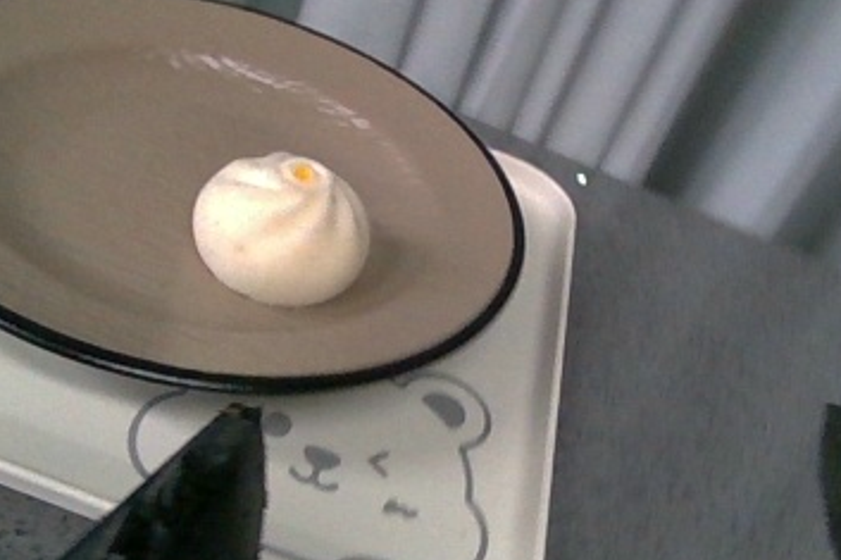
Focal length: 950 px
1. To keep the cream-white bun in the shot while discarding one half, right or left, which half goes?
right
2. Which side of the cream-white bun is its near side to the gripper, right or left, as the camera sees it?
right
